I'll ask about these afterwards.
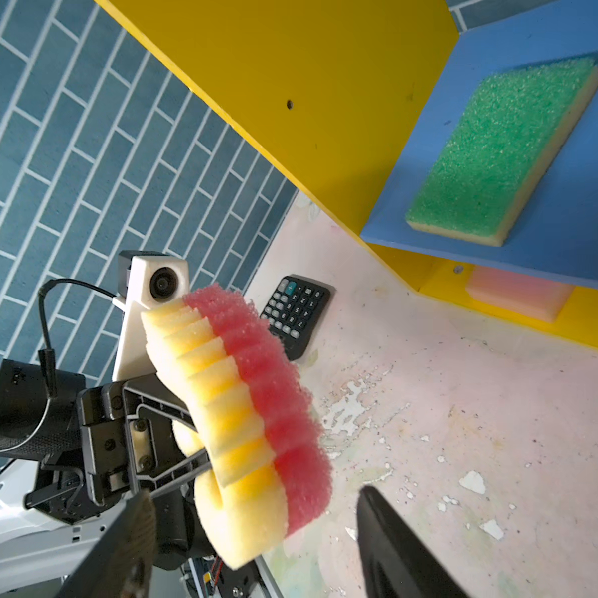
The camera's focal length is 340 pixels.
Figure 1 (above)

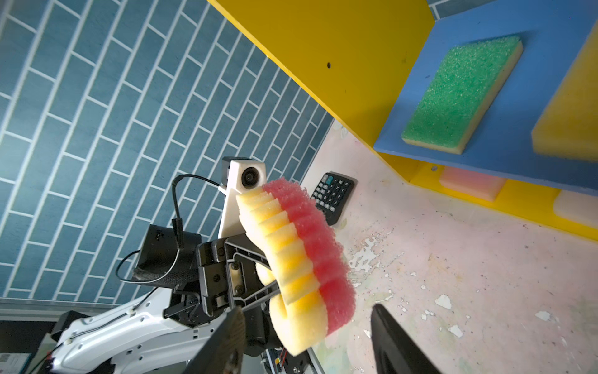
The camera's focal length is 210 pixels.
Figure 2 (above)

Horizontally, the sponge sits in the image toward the right.
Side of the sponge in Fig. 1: right.
